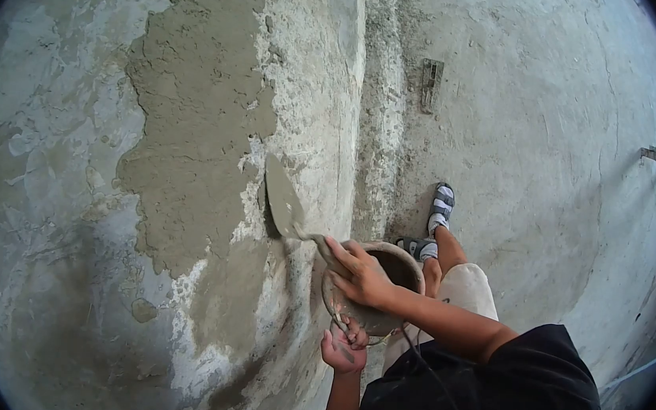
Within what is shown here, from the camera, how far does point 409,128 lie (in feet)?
3.623

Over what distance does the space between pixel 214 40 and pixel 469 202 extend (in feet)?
3.986

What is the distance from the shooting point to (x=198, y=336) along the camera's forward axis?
281 millimetres

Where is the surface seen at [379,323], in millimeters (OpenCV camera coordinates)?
(152, 345, 643)

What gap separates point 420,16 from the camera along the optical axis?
912 mm

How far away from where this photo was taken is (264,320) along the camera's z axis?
18.13 inches

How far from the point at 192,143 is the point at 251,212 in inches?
6.38

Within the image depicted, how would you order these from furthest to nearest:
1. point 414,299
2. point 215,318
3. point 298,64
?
point 298,64 > point 414,299 > point 215,318

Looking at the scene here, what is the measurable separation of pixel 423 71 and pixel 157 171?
1.200 m

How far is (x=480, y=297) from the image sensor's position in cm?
51.7

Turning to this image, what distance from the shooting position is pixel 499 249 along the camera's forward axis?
1058mm

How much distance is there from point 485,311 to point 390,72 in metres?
1.065

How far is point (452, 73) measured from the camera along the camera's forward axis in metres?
0.955

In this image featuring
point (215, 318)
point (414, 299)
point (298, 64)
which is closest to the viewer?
point (215, 318)

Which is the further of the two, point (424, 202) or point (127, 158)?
point (424, 202)

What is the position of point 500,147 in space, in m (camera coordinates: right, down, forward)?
(0.849, -0.278, 0.952)

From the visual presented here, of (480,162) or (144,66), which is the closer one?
(144,66)

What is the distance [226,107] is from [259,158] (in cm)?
11.7

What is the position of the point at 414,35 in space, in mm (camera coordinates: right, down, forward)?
(444, -857, 960)

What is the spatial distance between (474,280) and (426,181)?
0.645 metres

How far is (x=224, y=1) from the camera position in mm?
215

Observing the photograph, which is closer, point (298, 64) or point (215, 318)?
point (215, 318)

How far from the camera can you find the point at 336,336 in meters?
0.446
